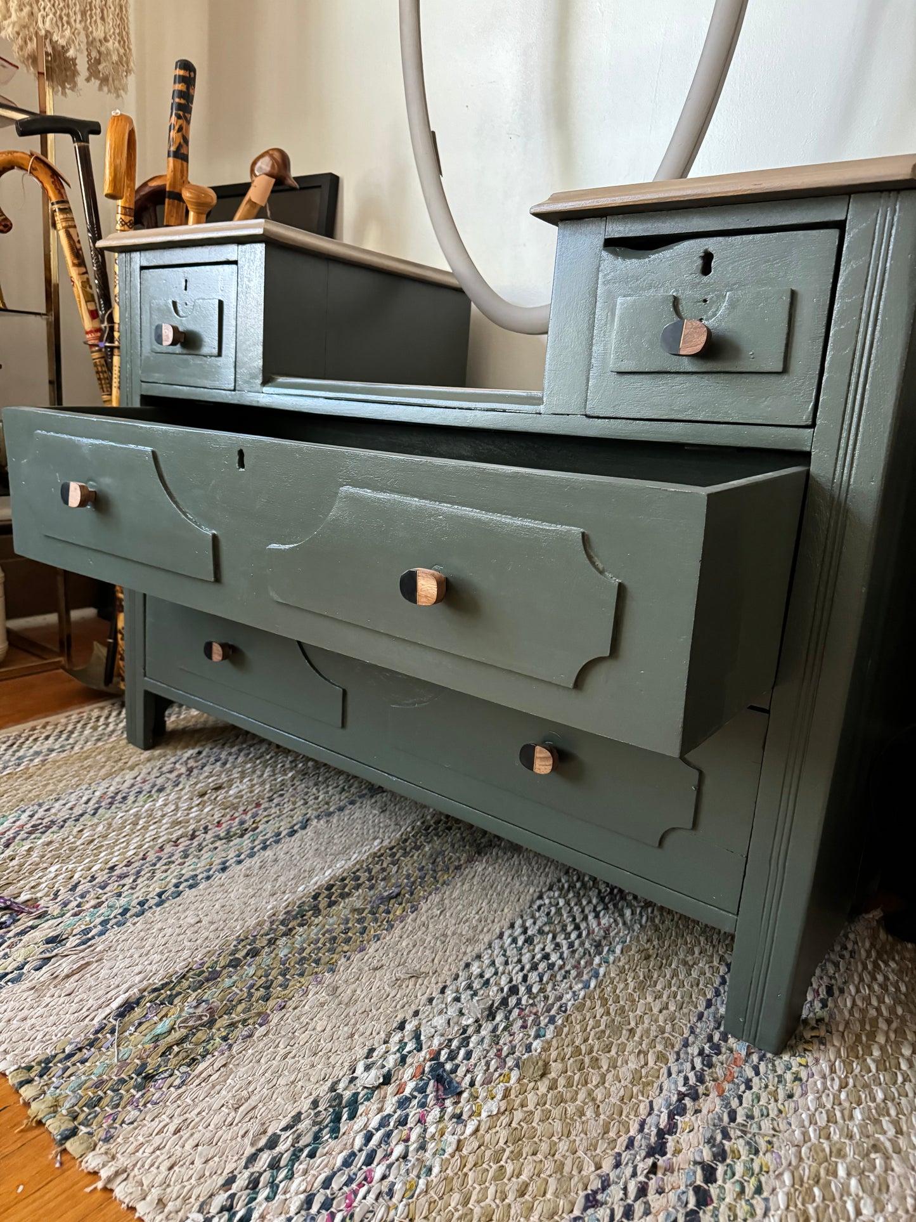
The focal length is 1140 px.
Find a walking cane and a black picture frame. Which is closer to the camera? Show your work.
Walking cane: pixel (122, 222), depth ≈ 174.3 cm
Black picture frame: pixel (286, 200), depth ≈ 198.1 cm
Compare the depths: 174.3 < 198.1
Closer: walking cane
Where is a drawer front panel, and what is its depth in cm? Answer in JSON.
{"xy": [496, 543], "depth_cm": 100.1}
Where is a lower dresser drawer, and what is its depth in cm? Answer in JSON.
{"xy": [482, 754], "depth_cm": 132.6}
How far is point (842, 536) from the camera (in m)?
1.07
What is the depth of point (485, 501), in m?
1.01
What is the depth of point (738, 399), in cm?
109.2
